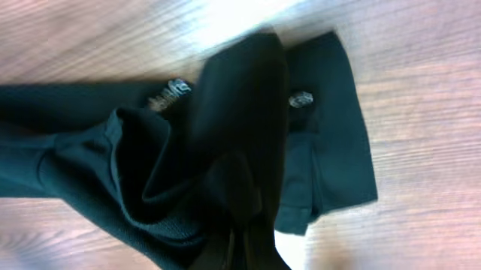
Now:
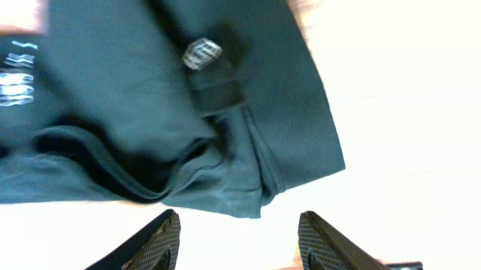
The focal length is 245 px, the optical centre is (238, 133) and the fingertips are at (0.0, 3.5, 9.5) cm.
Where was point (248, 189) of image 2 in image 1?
[302, 206]
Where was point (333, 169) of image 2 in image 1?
[364, 200]
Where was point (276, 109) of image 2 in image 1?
[332, 147]
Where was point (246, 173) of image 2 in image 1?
[303, 193]
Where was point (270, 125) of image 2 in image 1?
[326, 158]
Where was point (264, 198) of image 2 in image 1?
[312, 215]
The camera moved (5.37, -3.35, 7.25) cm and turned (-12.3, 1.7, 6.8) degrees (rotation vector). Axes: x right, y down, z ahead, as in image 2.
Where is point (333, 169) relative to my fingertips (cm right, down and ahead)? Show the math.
In image 1: (364, 200)
Lens distortion: small
Without the rotation = (364, 200) rotated by (12.3, -1.7, -6.8) degrees = (355, 131)
Parallax in y = 131 - 169 = -38 px
Pixels from centre = 131 - 133 = -2 px
Depth = (focal length × move down - pixels from centre × move ahead) / parallax = (245 × (-3.35) - (-2) × 7.25) / (-38) = (-820.75 - (-14.5)) / (-38) = -806.25 / (-38) = 21.2 cm
Right of the camera = (x - centre x) × depth / focal length = (333 - 238) × 21.2 / 245 = 8.2 cm
Down from the camera = (y - centre y) × depth / focal length = (169 - 133) × 21.2 / 245 = 3.1 cm
From the fingertips = (right, down, depth) - fingertips = (8.2, 3.1, 21.2) - (0.0, 3.5, 9.5) = (8.2, -0.4, 11.7) cm
Between the fingers? no
